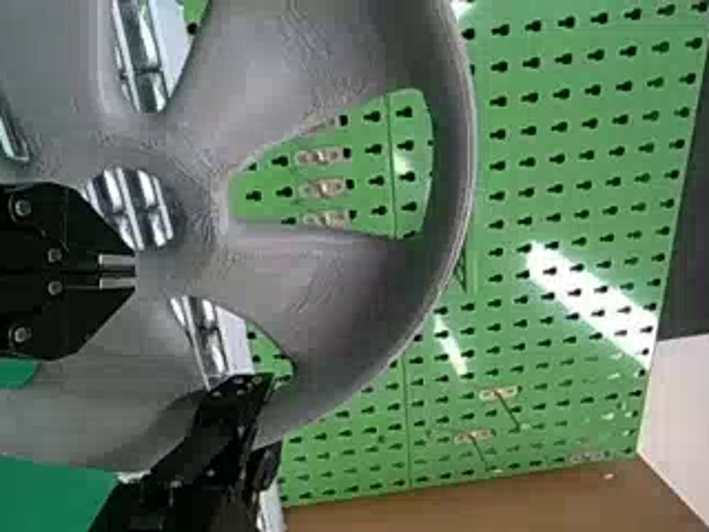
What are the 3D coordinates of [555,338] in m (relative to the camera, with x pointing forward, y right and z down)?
(0.928, 0.378, 0.136)

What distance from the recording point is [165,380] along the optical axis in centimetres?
25.3

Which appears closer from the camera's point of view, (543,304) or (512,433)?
(543,304)

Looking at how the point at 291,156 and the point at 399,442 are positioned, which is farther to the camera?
the point at 399,442

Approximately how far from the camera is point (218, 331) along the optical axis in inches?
25.92

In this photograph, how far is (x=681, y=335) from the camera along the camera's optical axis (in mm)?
1054

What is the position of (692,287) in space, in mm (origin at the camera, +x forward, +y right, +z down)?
(1009, 685, 43)

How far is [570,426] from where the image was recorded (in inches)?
39.91

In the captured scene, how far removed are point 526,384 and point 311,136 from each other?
2.080ft

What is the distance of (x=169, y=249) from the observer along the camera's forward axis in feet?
0.66

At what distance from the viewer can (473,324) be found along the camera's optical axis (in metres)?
0.90

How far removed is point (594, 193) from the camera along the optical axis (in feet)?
2.71

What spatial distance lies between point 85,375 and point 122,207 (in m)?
0.40

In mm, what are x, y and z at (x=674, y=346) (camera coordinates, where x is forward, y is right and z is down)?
(1079, 696, 176)

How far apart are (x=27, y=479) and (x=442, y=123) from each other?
65.5 cm

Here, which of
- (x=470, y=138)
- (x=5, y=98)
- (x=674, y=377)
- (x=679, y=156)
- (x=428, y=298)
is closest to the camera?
(x=5, y=98)

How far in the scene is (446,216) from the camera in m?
0.22

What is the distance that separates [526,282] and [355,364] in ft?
2.27

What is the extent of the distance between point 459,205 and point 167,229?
48.4cm

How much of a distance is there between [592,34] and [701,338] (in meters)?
0.72

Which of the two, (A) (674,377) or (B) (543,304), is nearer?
(B) (543,304)

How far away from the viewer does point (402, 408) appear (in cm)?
94.8

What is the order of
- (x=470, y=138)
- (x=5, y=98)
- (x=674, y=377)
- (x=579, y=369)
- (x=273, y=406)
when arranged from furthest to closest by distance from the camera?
(x=674, y=377) → (x=579, y=369) → (x=273, y=406) → (x=470, y=138) → (x=5, y=98)
